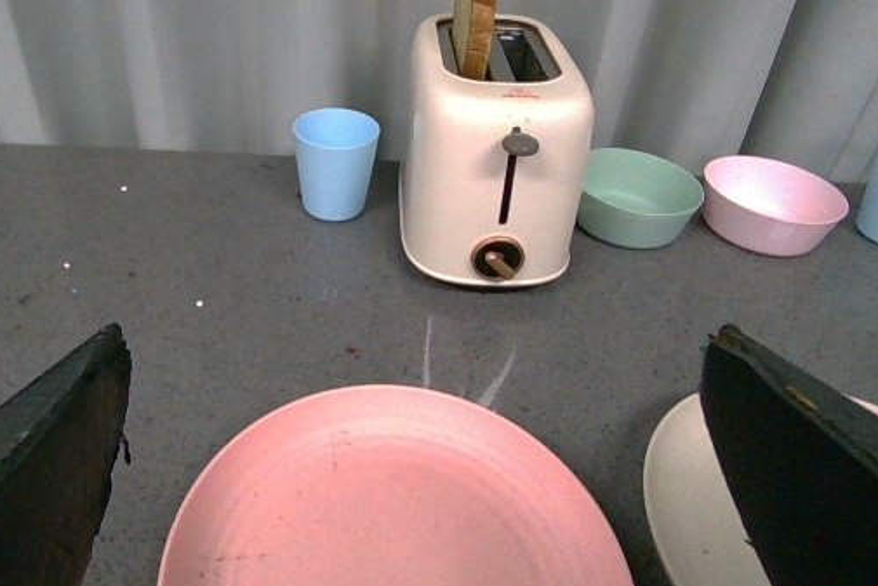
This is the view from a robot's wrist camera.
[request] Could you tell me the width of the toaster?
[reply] Close to 131 mm.
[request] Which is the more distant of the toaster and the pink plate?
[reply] That would be the toaster.
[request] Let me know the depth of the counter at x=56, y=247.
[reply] Around 593 mm.
